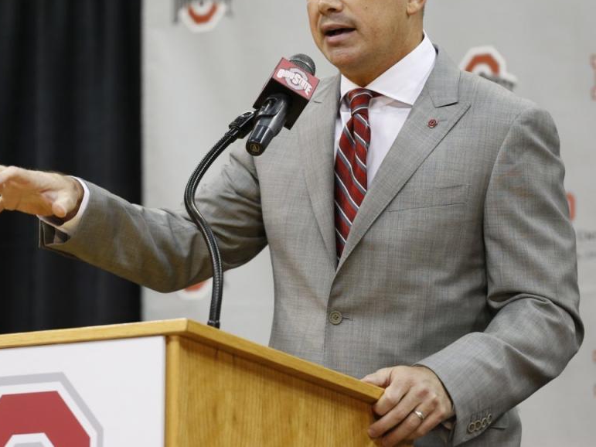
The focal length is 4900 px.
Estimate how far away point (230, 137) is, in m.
7.203
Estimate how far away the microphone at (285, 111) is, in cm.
721.2
